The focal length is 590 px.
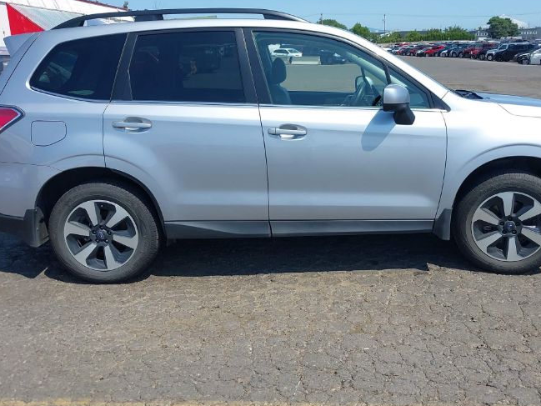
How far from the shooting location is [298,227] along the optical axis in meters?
4.42

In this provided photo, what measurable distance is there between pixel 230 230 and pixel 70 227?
1200 millimetres

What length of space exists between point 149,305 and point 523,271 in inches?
112

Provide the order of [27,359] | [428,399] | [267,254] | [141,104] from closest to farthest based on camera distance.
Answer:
[428,399]
[27,359]
[141,104]
[267,254]

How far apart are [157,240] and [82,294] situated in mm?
683

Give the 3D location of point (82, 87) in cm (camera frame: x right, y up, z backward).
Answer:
(-140, 86, -441)

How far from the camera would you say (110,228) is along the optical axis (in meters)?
4.50

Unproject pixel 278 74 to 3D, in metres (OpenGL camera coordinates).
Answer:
(0.06, 0.98, -4.47)

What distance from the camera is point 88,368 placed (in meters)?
3.49

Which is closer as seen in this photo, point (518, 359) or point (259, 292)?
point (518, 359)

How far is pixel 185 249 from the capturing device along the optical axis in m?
5.30

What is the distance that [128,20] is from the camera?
483cm

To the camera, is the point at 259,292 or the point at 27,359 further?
the point at 259,292

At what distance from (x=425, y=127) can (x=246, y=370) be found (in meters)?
2.14

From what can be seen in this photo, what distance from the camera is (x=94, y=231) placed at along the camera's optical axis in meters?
4.51

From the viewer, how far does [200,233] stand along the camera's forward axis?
4.46 m

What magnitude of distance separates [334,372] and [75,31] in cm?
317

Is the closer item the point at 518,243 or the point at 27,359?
the point at 27,359

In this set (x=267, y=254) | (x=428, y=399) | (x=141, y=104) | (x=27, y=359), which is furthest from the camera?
(x=267, y=254)

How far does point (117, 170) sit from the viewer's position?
170 inches

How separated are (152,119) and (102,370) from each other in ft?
5.78

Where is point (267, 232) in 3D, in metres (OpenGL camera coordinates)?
(-0.02, -0.22, -4.45)

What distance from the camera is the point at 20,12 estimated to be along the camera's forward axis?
2109cm
